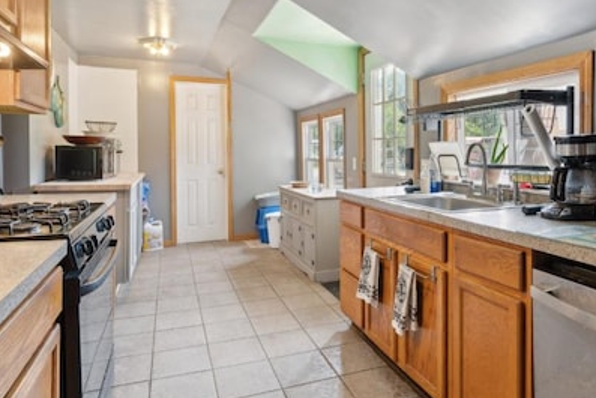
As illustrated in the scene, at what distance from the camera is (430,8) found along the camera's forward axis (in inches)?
82.9

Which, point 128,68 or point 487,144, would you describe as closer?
point 487,144

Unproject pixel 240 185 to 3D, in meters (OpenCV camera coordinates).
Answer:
(-0.73, -0.20, 5.45)

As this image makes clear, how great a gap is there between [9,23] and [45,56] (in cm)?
59

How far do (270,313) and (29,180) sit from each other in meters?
1.94

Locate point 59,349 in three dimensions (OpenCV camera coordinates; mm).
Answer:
(-688, 427, 1293)

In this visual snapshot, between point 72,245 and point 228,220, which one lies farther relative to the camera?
point 228,220

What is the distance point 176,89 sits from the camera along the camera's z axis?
507 cm

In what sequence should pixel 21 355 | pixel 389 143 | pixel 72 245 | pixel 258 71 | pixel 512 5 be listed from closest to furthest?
1. pixel 21 355
2. pixel 72 245
3. pixel 512 5
4. pixel 389 143
5. pixel 258 71

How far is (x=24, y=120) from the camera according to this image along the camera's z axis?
2969 millimetres

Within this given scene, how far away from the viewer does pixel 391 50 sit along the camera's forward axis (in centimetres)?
275

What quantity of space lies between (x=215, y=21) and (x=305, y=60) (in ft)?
2.91

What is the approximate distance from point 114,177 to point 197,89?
1.76 metres

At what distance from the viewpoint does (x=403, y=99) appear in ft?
11.1

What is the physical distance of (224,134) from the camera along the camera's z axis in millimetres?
5327

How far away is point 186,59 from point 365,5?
10.2ft

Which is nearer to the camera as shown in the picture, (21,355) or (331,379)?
(21,355)

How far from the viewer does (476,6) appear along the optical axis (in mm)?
1899

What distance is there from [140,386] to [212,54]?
3492 mm

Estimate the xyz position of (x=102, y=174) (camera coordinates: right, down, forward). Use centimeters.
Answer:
(-167, -23, 367)

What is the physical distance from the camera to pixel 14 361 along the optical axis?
3.05 ft

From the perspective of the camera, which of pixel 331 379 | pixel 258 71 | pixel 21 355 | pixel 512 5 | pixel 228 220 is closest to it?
pixel 21 355

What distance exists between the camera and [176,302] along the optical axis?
10.9 feet
